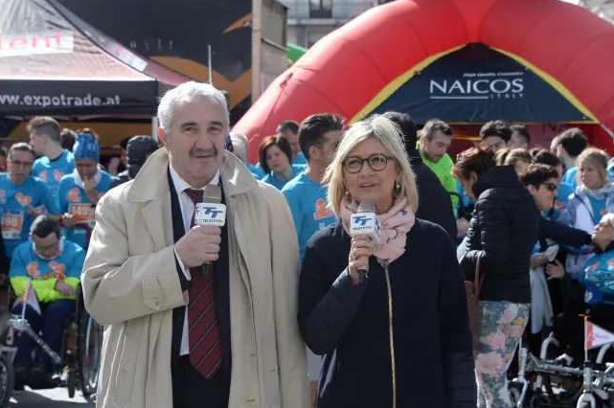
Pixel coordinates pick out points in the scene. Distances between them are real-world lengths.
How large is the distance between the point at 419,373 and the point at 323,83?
9.80m

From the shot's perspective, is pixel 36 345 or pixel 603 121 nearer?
pixel 36 345

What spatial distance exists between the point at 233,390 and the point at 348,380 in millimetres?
380

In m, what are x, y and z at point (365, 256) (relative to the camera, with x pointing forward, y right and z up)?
(3.47, 0.18, -0.16)

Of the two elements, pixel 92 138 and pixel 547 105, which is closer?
pixel 92 138

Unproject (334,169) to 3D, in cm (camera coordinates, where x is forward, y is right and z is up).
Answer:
(389, 9, 12)

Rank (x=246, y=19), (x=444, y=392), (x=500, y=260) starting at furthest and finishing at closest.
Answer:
1. (x=246, y=19)
2. (x=500, y=260)
3. (x=444, y=392)

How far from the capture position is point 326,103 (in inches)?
519

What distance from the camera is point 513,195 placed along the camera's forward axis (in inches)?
234

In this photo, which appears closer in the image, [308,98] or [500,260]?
[500,260]

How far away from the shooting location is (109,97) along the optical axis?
40.6ft

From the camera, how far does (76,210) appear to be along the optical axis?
366 inches

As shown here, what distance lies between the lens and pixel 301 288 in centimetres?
380

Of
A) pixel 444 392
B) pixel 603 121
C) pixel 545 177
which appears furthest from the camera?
pixel 603 121

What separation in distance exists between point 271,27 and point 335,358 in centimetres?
1466

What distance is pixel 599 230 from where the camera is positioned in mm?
7559

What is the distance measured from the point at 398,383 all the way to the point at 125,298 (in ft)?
2.96

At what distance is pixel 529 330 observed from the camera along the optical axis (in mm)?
7978

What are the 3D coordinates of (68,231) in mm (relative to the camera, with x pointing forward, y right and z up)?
(9502, -1959, -224)

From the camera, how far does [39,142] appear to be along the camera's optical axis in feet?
33.6

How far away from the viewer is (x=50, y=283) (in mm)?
8606

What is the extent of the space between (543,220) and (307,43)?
5655cm

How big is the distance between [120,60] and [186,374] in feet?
32.4
